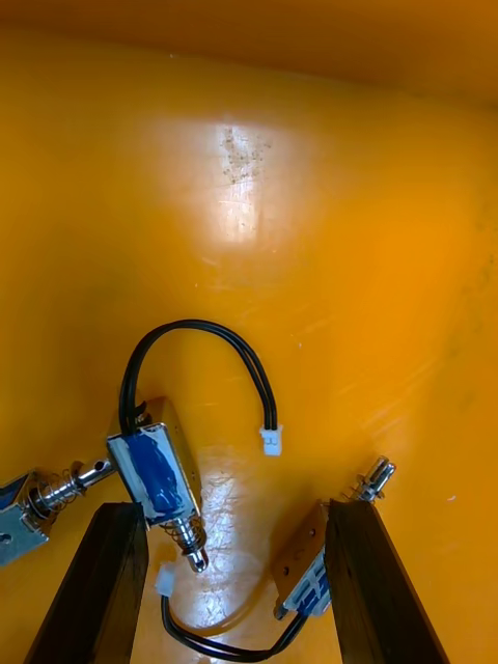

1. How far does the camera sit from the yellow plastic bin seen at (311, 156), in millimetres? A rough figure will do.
102 millimeters.
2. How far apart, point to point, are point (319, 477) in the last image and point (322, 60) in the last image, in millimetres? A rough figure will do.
114 millimeters.
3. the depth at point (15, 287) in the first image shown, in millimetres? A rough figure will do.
98 millimeters.
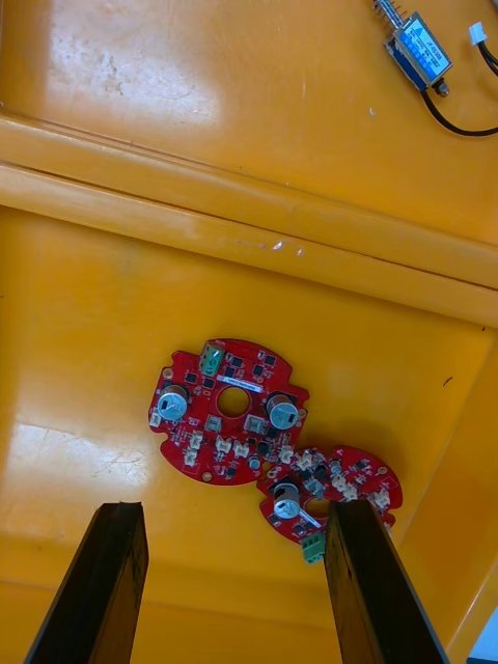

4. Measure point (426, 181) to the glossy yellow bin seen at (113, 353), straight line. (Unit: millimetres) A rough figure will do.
200 millimeters.
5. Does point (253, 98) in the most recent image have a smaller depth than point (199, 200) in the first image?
No.
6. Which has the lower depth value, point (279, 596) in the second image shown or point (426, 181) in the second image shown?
Point (426, 181) in the second image shown.
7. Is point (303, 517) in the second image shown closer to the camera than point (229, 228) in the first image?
No.
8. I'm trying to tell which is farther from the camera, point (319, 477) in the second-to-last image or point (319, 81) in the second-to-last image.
Point (319, 477) in the second-to-last image.
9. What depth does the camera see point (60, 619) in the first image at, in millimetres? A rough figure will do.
70 millimeters.
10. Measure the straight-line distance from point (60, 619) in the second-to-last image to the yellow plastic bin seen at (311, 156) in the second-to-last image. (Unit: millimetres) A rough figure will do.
110 millimeters.
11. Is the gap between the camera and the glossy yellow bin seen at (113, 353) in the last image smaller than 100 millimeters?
No.
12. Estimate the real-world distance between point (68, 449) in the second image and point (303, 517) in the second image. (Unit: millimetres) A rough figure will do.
161 millimeters.
